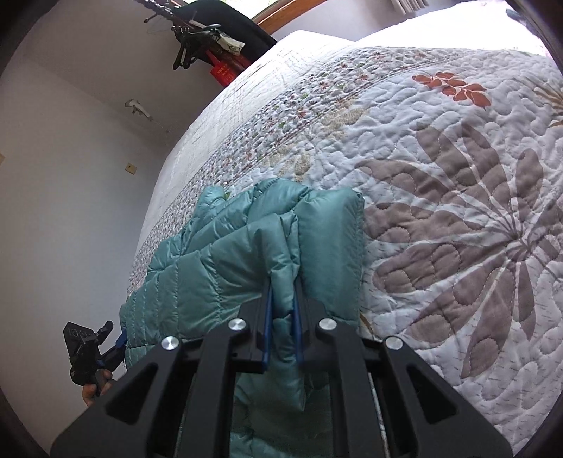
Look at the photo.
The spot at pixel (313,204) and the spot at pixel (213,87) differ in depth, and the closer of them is the spot at pixel (313,204).
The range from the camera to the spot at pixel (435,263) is 11 centimeters.
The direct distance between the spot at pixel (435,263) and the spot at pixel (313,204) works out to 9 centimeters.
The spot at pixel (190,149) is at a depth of 70 centimeters.
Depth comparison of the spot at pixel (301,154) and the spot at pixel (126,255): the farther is the spot at pixel (126,255).
